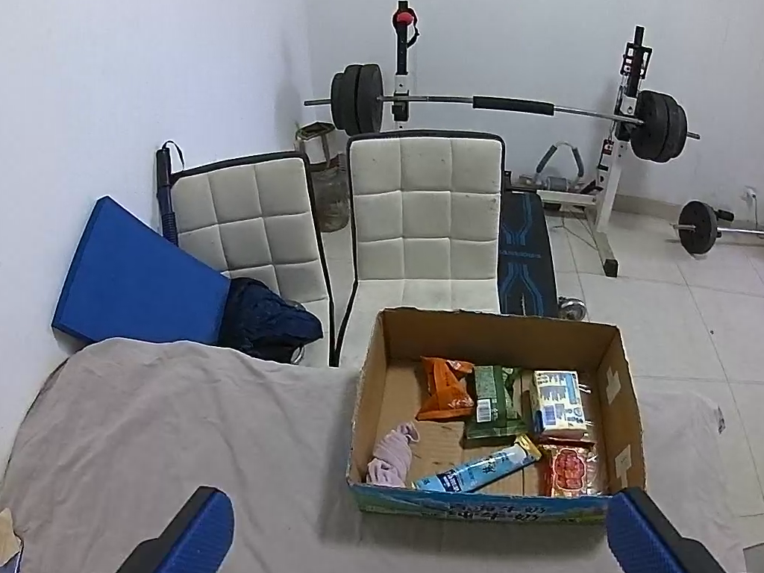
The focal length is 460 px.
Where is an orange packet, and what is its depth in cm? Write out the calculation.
Pixel: (449, 399)
Edge pixels: (444, 419), (450, 360)
Size in pixels = √((450 − 444)² + (419 − 360)²) = 59 px
True size ≈ 7.7 cm
Distance from the camera = focal length × true size ÷ size in pixels = 460 × 7.7 ÷ 59 = 60.0 cm
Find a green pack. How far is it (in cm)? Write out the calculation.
Pixel: (495, 419)
Edge pixels: (495, 366), (495, 438)
Size in pixels = 438 − 366 = 72 px
True size ≈ 9.7 cm
Distance from the camera = focal length × true size ÷ size in pixels = 460 × 9.7 ÷ 72 = 62.0 cm
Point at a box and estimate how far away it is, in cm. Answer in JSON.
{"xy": [391, 392], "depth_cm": 63.3}
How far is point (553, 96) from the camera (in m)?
1.803
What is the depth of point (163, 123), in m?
0.888
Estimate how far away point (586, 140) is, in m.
1.897
